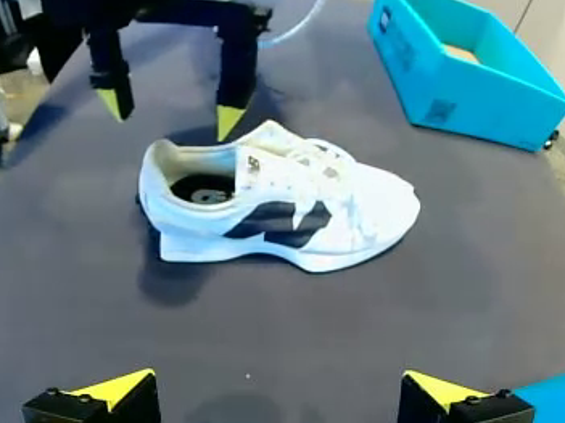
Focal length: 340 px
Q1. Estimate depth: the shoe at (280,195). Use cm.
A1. 28.1 centimeters

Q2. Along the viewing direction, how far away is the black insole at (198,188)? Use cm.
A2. 33.3 centimeters

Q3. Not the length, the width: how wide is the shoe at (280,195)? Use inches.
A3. 4.9 inches

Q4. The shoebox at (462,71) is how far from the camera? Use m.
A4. 0.378 meters

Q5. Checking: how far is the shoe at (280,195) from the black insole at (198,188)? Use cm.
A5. 9.9 centimeters

